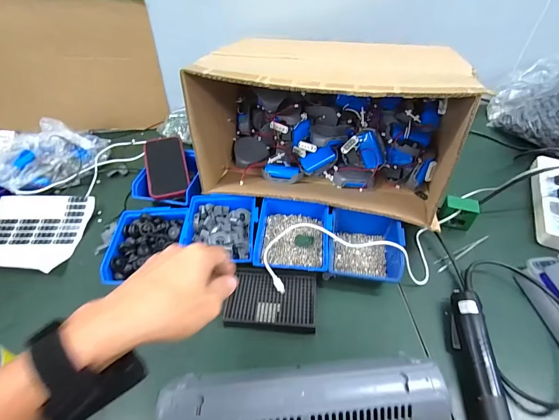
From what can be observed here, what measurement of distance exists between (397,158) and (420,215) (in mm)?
161

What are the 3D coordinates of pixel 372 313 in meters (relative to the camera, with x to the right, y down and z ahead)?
(0.143, 0.159, 0.470)

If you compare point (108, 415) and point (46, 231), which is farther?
point (46, 231)

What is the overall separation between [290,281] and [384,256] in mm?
169

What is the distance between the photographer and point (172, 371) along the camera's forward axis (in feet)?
1.351

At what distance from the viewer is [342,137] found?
1.960 ft

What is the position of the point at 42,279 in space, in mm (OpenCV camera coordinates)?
(-406, 120, 524)

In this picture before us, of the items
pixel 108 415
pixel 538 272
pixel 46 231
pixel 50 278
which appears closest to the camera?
pixel 108 415

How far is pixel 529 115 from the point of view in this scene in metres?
0.710

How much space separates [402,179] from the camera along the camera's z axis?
1.981ft

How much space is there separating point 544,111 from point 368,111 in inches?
16.36

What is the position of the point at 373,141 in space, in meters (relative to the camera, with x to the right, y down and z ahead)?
(0.175, -0.126, 0.569)

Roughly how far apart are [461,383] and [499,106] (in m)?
0.752

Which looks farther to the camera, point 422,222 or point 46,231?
point 46,231

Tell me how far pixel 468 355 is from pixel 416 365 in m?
0.114

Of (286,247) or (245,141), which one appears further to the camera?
(245,141)

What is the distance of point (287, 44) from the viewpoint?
58.6cm

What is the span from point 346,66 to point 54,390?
0.544 metres

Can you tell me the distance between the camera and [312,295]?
1.543ft

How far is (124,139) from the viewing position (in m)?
0.825

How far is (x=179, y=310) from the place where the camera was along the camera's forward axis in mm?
252

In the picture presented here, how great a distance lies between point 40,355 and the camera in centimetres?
19.8

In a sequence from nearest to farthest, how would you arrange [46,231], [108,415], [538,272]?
[108,415] < [538,272] < [46,231]
